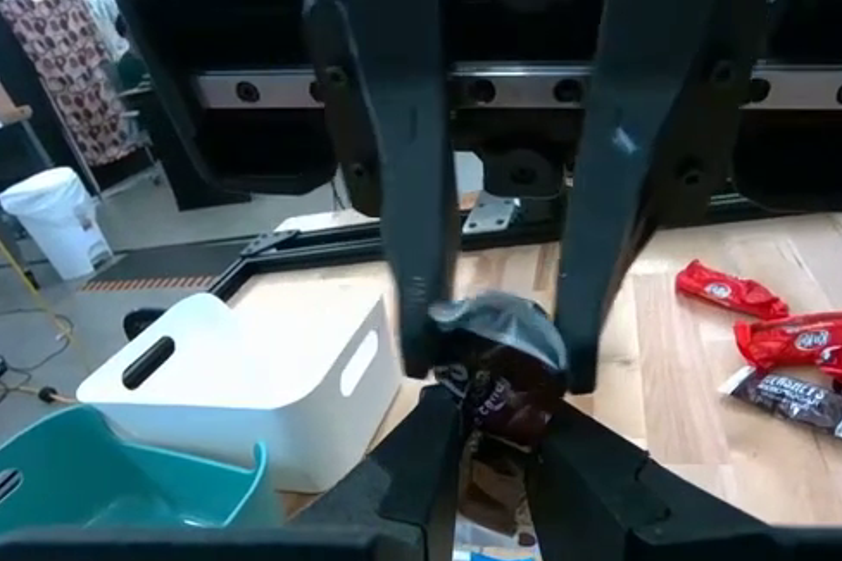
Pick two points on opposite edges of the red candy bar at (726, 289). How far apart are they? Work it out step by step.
True size ≈ 8.2 cm
Edge pixels: (678, 272), (787, 311)
Size in pixels = sqrt((787 - 678)^2 + (311 - 272)^2) = 116 px
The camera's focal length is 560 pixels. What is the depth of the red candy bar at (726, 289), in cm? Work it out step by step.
Distance from the camera = focal length * true size / size in pixels = 560 * 8.2 / 116 = 39.6 cm
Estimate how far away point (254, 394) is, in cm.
47.1
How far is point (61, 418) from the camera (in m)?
0.360
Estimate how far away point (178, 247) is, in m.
3.664
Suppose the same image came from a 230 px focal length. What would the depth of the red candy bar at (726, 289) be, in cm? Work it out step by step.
Distance from the camera = focal length * true size / size in pixels = 230 * 8.2 / 116 = 16.3 cm
